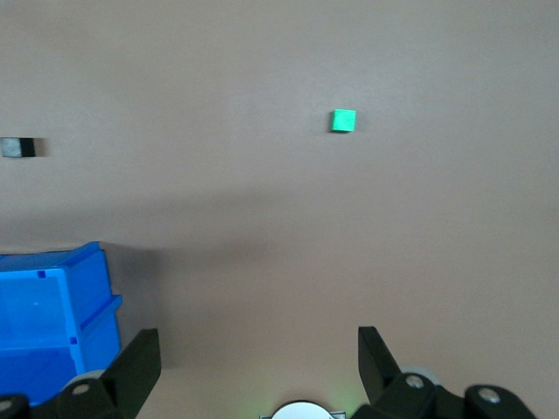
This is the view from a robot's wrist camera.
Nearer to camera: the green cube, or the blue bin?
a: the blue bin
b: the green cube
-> b
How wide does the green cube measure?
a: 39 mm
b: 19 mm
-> a
